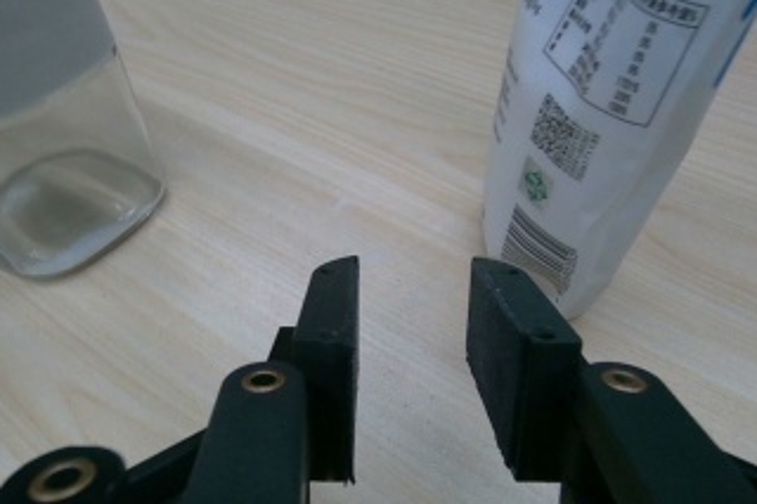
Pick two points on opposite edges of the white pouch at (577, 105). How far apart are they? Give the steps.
True span ≈ 5.4 cm
Edge pixels: (507, 70), (683, 158)
Apparent span = √((683 - 507)² + (158 - 70)²) = 197 px
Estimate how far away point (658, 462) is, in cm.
5.5
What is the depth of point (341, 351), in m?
0.07
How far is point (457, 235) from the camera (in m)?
0.21
